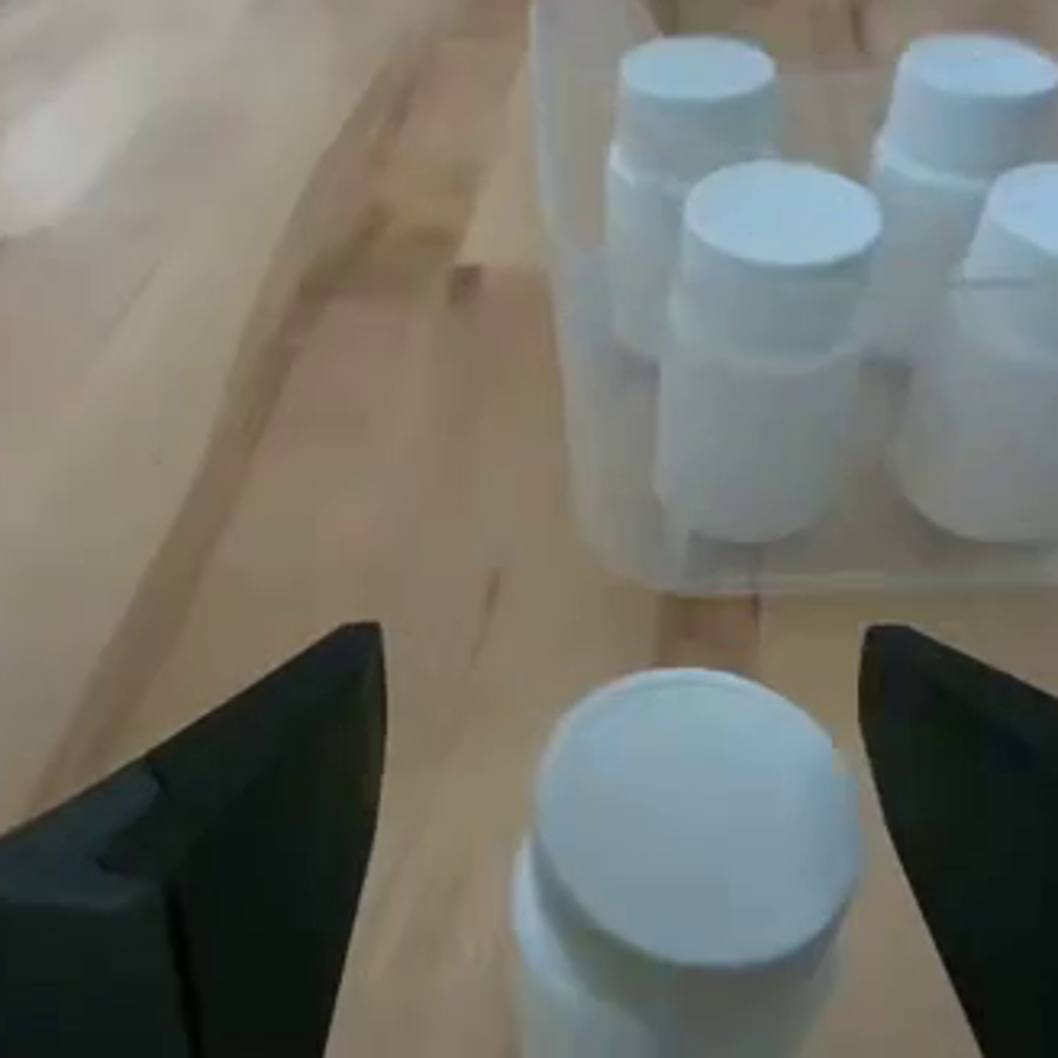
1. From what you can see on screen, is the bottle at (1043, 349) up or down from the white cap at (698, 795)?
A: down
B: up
B
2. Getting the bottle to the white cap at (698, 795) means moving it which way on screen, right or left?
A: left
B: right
A
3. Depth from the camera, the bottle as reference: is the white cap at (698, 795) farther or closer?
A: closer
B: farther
A
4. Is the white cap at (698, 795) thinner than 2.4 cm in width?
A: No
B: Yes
A
